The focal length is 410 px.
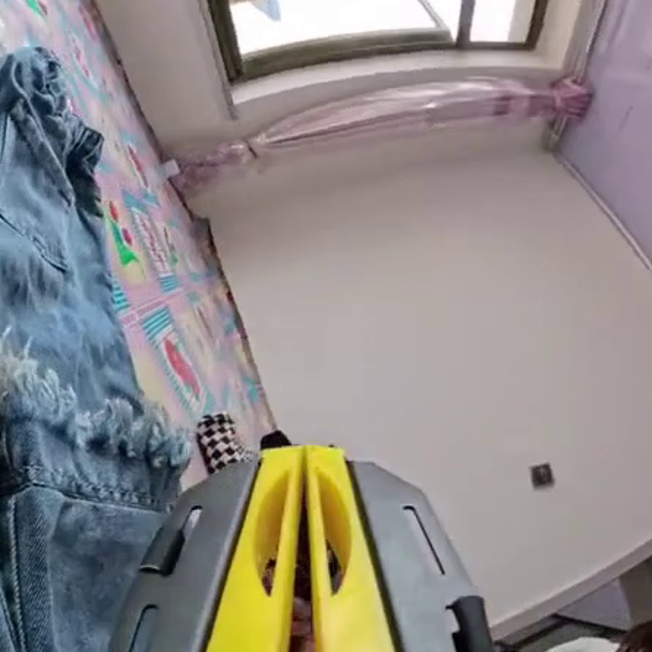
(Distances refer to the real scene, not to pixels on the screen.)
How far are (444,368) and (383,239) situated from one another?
0.723m

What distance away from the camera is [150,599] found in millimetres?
62

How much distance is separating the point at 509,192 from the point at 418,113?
2.271 ft

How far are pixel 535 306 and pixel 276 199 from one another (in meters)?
1.397

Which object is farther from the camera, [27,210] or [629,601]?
[629,601]

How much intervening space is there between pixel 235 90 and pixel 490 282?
4.748 ft

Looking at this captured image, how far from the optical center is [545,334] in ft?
5.836

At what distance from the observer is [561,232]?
82.49 inches

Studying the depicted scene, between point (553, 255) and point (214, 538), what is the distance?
2317 mm

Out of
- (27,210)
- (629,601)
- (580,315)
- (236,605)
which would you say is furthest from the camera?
(580,315)

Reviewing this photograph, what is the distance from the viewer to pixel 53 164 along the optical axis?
36.2cm

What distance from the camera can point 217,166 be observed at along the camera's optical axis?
6.058 ft

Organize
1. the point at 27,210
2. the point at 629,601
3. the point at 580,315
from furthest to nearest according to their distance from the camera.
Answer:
the point at 580,315
the point at 629,601
the point at 27,210

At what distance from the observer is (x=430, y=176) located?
2273 mm

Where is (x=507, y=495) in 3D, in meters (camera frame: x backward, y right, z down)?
(-1.426, 0.724, 0.621)

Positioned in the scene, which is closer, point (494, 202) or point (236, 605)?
point (236, 605)

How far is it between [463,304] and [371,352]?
49.8 centimetres

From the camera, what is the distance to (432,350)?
175.2cm

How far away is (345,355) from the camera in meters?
1.769

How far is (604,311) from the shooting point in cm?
184.5

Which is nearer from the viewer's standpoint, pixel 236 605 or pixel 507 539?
pixel 236 605

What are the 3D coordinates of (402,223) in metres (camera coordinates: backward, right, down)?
(-2.105, 0.378, -0.530)

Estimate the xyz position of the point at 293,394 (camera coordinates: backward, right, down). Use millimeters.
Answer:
(-1704, -135, 282)
